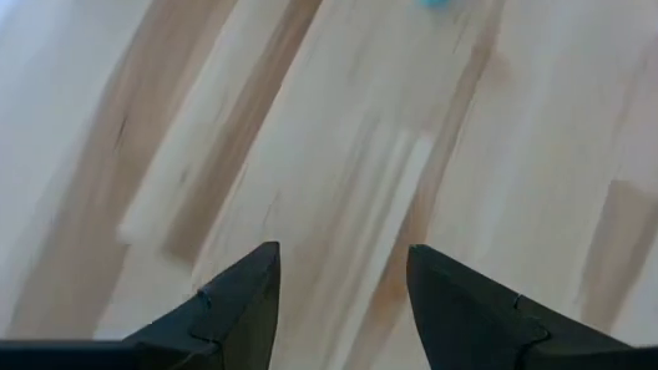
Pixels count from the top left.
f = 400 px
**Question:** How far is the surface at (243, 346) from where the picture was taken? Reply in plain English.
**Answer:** 65 mm.

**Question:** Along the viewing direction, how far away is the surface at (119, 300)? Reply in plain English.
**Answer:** Somewhere near 194 mm.

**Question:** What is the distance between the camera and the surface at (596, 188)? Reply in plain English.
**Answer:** The surface at (596, 188) sits about 218 mm away.

